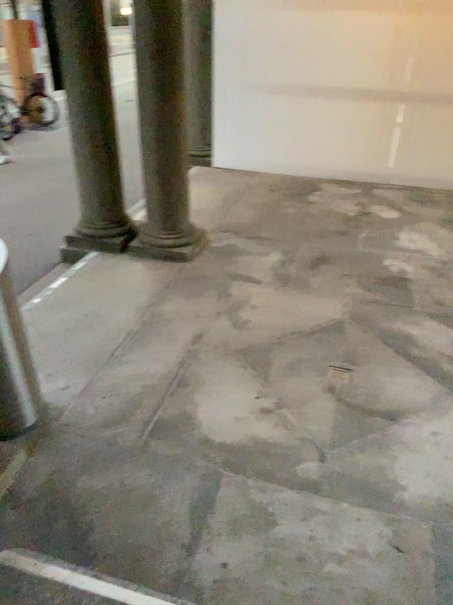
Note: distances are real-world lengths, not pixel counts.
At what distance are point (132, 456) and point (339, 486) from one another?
1079 mm

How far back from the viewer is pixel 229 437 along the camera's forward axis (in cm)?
277

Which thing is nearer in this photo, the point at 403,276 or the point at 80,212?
the point at 403,276

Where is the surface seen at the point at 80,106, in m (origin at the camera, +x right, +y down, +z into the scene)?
(-1.27, -1.65, 4.37)

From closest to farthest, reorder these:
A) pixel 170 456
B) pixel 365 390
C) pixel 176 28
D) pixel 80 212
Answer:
pixel 170 456
pixel 365 390
pixel 176 28
pixel 80 212

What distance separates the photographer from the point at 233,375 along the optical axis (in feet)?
10.6

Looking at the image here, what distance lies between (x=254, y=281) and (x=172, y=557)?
8.32ft

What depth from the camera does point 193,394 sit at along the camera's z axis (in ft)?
10.1

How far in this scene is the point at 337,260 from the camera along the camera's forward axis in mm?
4684

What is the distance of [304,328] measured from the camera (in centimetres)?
370

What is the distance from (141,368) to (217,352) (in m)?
0.53

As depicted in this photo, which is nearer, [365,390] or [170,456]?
[170,456]

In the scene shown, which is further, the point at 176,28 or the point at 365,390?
the point at 176,28

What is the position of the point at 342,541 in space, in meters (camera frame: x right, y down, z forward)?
(0.52, 1.10, 2.25)

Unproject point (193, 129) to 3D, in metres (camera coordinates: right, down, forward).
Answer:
(-0.28, -1.42, 4.29)

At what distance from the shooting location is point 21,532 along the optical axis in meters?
2.27

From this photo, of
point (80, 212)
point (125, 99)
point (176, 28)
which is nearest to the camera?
point (176, 28)

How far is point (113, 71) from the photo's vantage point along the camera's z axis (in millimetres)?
4160

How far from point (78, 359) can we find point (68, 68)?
2.49 metres

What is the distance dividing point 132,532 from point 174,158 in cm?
306

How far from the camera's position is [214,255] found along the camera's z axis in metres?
4.71

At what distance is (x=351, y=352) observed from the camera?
11.4ft

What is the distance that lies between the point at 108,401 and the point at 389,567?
67.9 inches
